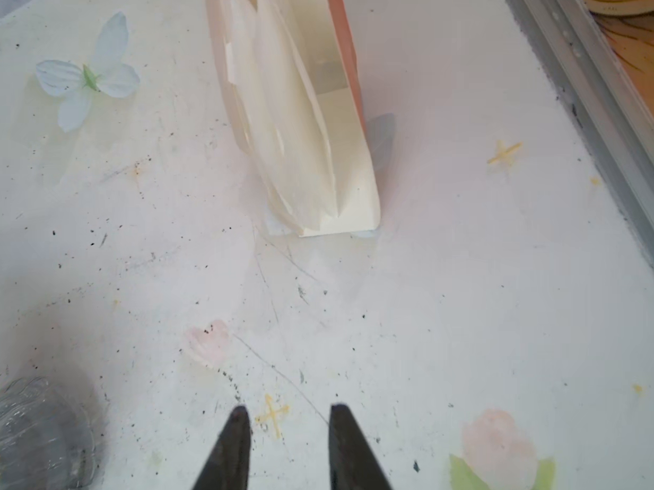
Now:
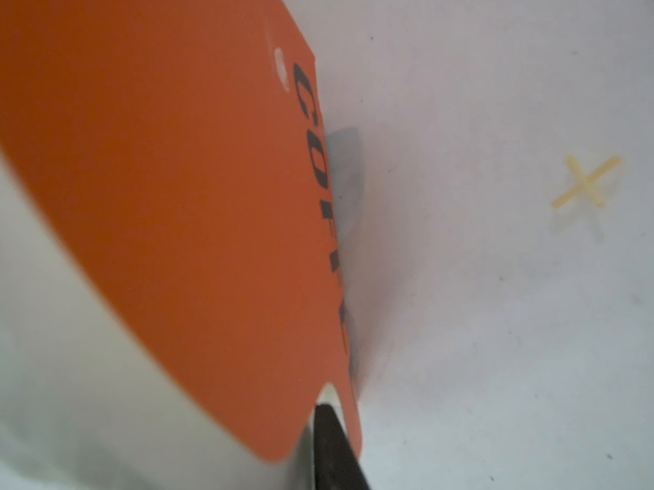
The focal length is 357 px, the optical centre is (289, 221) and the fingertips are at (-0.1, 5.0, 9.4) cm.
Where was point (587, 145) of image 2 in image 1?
[507, 135]
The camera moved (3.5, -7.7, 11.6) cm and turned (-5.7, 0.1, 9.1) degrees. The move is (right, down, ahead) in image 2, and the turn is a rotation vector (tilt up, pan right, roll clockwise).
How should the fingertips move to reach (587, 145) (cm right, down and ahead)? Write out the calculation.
In image 1: (507, 135)
Lens distortion: small
With the camera's turn undone = (507, 135) rotated by (5.7, -0.1, -9.1) degrees = (494, 62)
Parallax in x = 494 − 587 = -93 px
Pixels from centre = 494 − 289 = 205 px
Depth = (focal length × move right − pixels from centre × move ahead) / parallax = (357 × 3.5 − 205 × 11.6) / (-93) = (1249.5 − 2378) / (-93) = -1128.5 / (-93) = 12.1 cm
Right of the camera ≈ 10.1 cm
Down from the camera ≈ -2.4 cm
Offset = (right, down, depth) − fingertips = (10.1, -2.4, 12.1) − (-0.1, 5.0, 9.4) = (10.2, -7.4, 2.7) cm
Between the fingers? no
